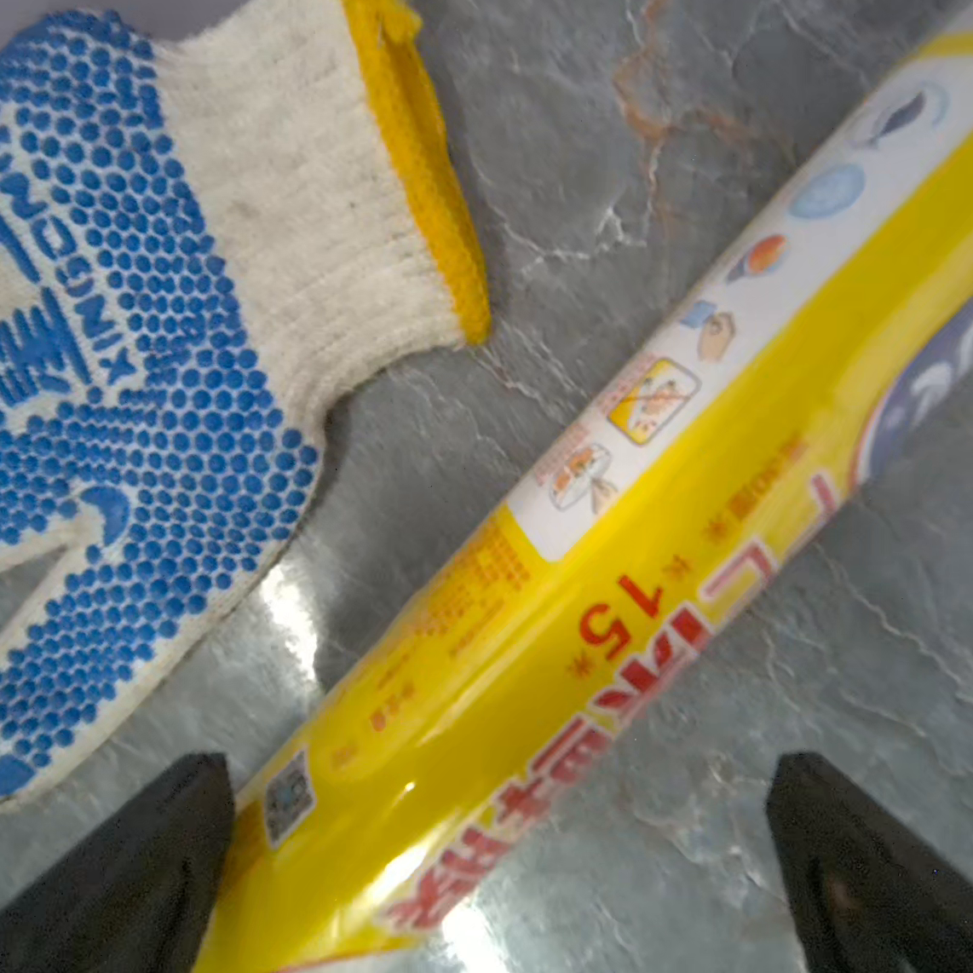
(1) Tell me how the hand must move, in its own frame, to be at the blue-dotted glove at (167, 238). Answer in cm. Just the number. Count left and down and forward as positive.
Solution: (+6.0, -7.4, +5.3)
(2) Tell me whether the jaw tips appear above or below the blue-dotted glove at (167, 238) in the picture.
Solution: below
